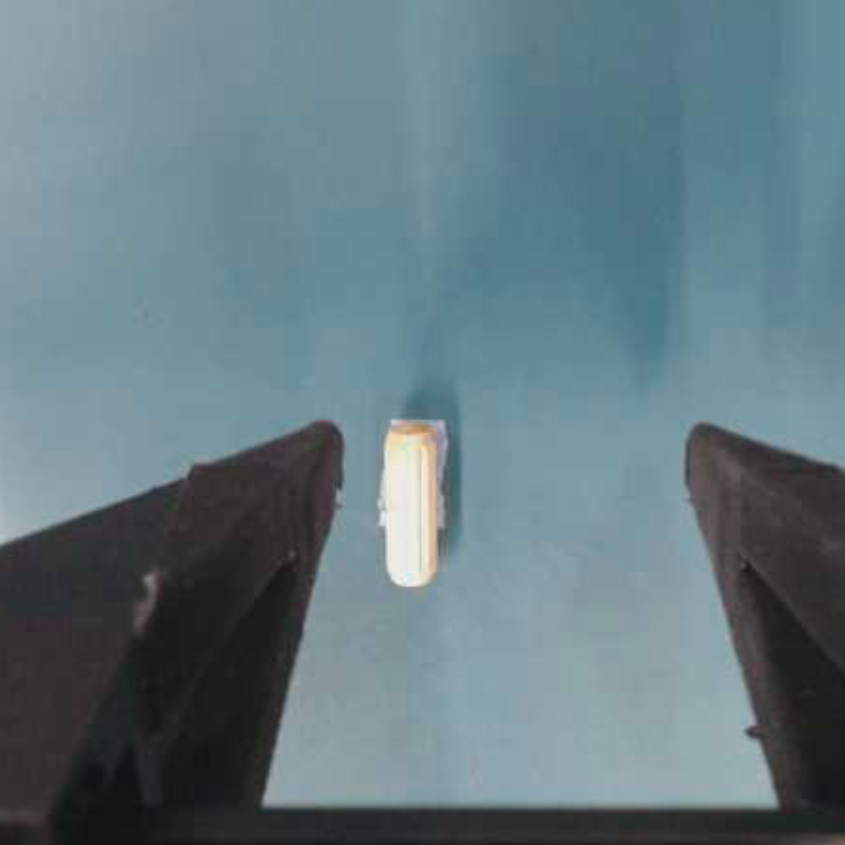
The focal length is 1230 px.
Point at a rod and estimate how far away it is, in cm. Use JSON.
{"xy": [413, 500], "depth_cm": 17.2}
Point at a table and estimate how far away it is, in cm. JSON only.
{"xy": [650, 162], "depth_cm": 16.7}
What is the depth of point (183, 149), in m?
0.17
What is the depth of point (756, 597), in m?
0.13
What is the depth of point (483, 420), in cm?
17.6
